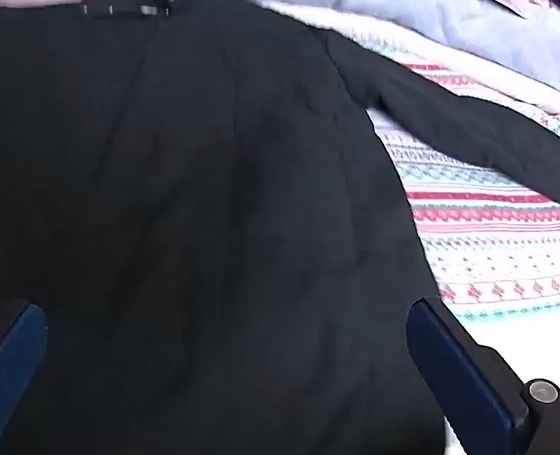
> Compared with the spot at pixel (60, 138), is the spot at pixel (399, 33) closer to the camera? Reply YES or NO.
NO
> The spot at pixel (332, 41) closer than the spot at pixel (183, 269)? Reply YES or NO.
NO
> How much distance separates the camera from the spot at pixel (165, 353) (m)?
Roughly 0.266 metres from the viewpoint.
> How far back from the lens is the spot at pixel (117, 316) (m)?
It's 0.274 metres away.
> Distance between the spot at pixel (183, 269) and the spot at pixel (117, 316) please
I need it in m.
My estimate is 0.061 metres.
